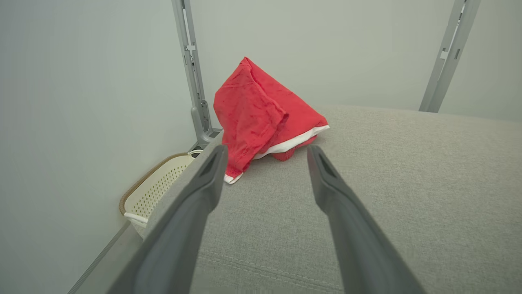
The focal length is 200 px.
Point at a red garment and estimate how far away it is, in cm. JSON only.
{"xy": [270, 123], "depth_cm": 29.6}
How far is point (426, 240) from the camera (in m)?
0.217
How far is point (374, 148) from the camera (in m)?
0.352
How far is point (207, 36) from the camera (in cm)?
86.4
